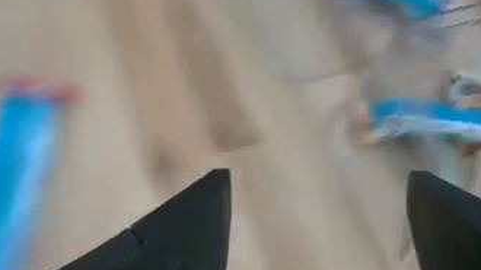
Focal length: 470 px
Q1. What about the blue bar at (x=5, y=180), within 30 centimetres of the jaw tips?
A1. Yes.

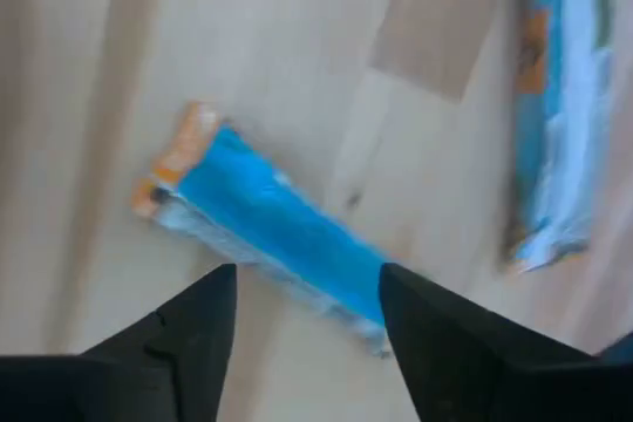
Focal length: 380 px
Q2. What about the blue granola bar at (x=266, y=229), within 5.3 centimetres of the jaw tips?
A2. Yes.

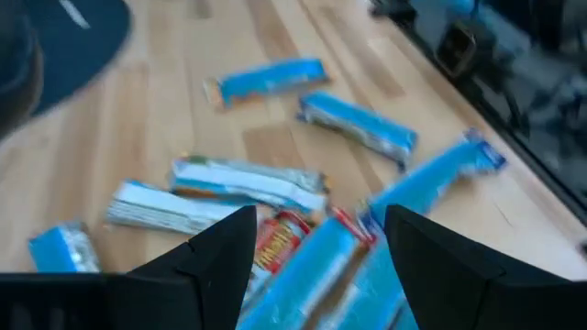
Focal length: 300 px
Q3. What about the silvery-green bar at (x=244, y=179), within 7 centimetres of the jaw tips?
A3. No.

